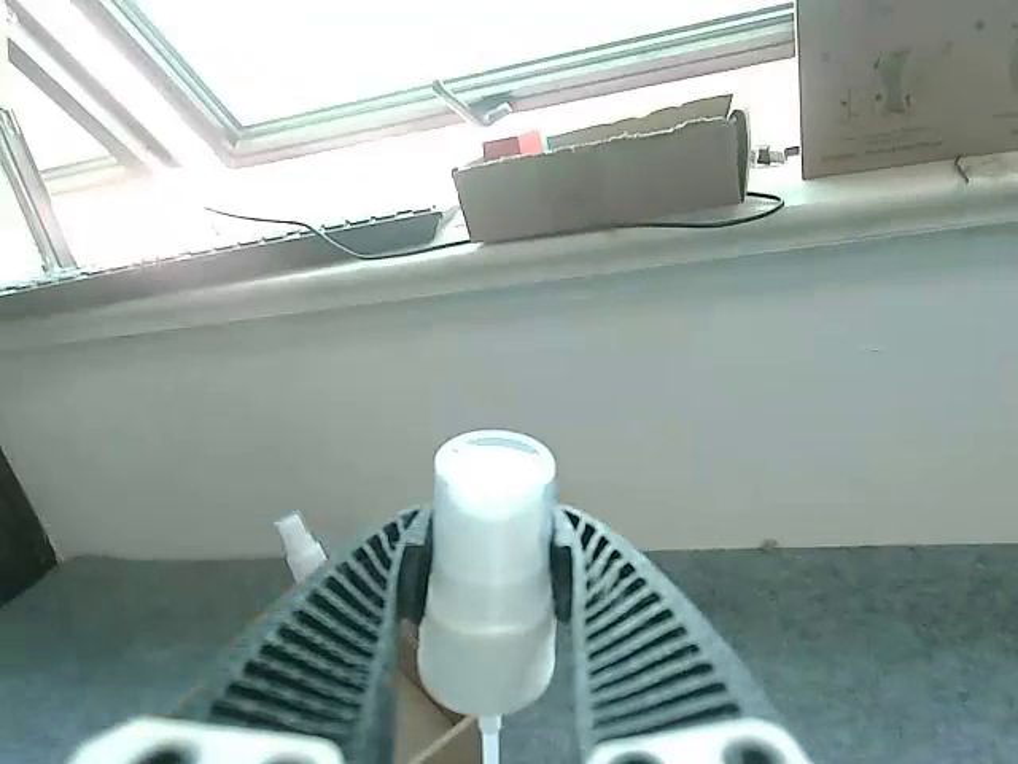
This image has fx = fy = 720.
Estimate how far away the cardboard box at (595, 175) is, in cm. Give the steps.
Real size ≈ 18.1 cm
Endpoints: (460, 203), (749, 145)
Size in pixels = sqrt((749 - 460)^2 + (203 - 145)^2) = 295 px
Distance = focal length * real size / size in pixels = 720 * 18.1 / 295 = 44.2 cm
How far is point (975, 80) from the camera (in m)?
0.42
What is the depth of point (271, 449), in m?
0.64
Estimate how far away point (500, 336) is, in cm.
53.5
